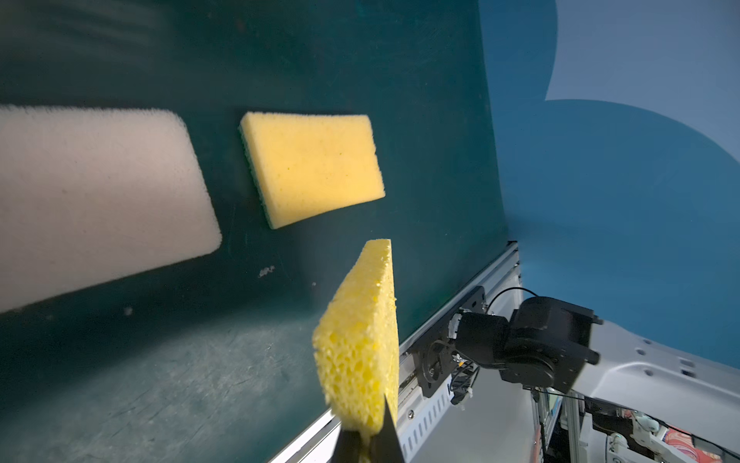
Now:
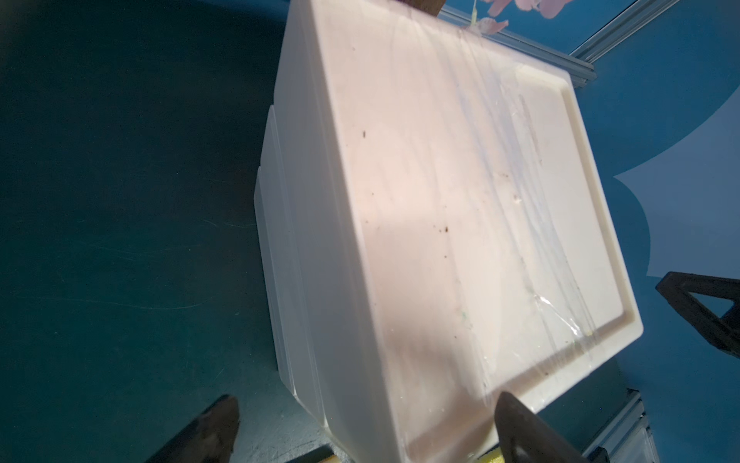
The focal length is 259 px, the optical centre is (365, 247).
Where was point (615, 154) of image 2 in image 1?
out of view
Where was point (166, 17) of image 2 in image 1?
out of view
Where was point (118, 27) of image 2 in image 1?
out of view
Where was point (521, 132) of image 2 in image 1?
out of view
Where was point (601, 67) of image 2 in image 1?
out of view
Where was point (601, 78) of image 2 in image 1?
out of view
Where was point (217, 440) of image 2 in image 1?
on the gripper
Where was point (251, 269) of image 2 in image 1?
out of view
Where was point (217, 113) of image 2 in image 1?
out of view
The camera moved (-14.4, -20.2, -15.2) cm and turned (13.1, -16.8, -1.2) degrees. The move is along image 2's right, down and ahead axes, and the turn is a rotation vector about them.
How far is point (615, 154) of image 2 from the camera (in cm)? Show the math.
Same point in image 1: out of view, so can't triangulate
Depth ≈ 54.5 cm
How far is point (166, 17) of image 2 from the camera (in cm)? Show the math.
Same point in image 1: out of view, so can't triangulate
Depth ≈ 28.5 cm
